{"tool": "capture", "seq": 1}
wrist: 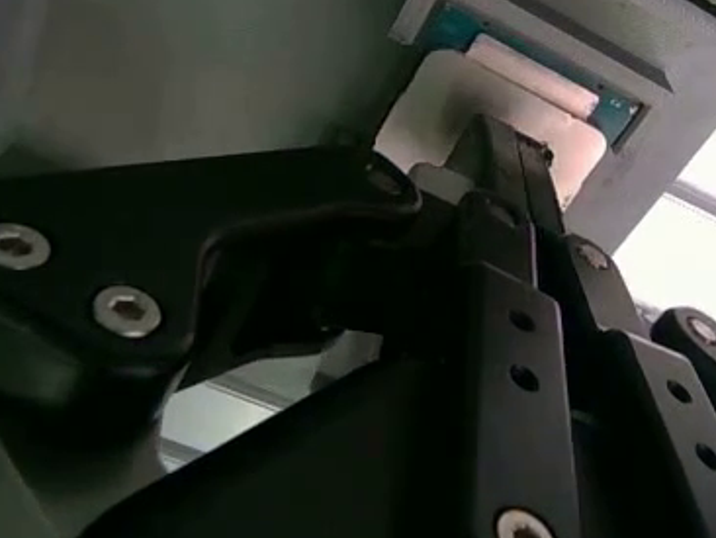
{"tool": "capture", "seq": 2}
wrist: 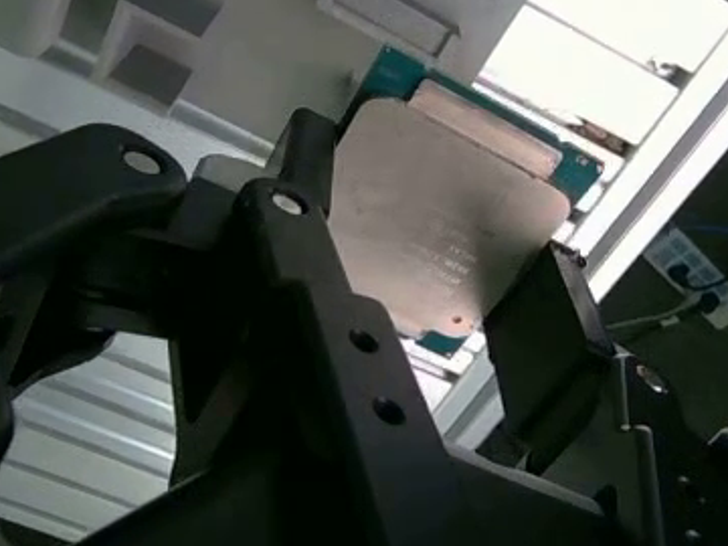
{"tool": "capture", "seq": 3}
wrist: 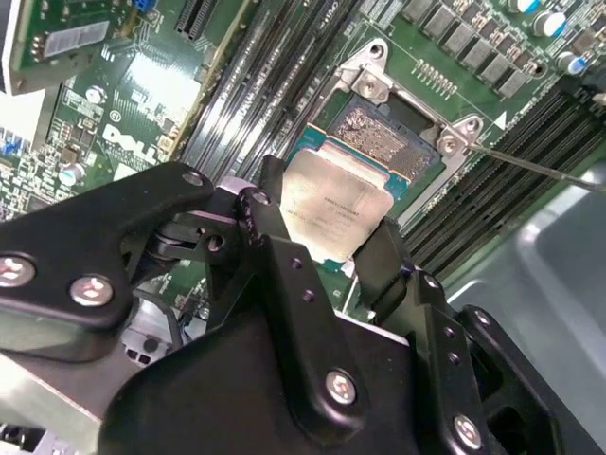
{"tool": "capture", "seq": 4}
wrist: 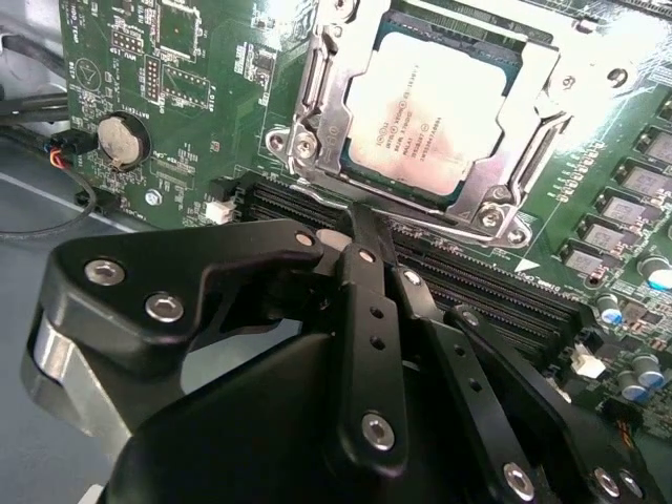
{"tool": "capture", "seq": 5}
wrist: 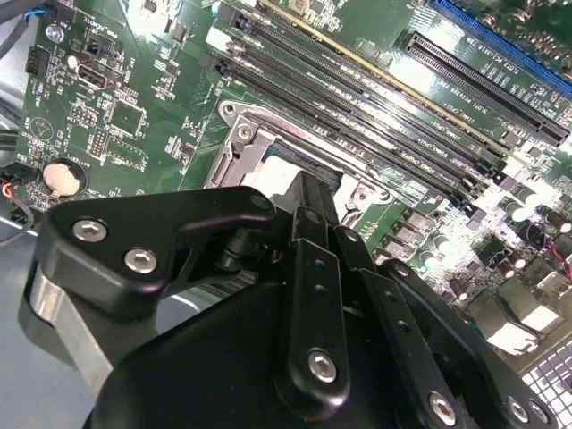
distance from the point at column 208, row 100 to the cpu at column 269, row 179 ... 5.0 cm
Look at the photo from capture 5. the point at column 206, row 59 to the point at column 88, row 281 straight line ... 11.5 cm
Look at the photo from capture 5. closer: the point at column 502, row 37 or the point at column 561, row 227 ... the point at column 502, row 37
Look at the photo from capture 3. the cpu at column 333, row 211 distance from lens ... 15.0 cm
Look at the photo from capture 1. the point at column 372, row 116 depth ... 17.4 cm
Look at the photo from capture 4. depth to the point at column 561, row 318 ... 15.7 cm
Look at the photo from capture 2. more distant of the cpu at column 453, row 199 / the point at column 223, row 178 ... the cpu at column 453, row 199
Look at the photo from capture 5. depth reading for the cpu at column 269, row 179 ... 18.7 cm
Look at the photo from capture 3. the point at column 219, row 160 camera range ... 18.2 cm
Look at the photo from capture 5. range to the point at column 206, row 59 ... 15.2 cm
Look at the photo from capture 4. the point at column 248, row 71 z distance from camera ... 14.9 cm
